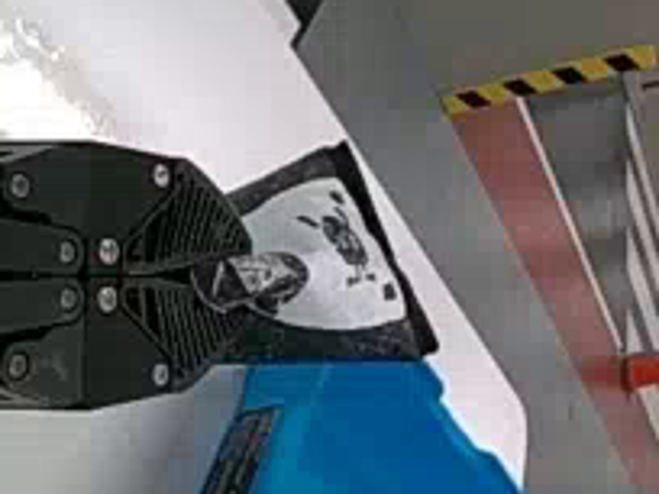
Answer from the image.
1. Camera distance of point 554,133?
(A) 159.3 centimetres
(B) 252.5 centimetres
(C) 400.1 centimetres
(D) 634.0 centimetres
C
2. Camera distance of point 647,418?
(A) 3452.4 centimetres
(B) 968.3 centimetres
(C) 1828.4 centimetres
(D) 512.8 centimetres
D
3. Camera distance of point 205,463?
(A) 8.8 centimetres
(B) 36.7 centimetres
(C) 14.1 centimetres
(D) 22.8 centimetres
B
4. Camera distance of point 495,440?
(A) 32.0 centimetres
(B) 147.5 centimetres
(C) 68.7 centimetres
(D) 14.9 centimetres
C
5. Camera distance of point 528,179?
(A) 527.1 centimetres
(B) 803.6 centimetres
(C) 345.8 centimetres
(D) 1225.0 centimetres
C
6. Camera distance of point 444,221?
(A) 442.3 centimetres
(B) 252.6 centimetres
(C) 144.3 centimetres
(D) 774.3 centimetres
B
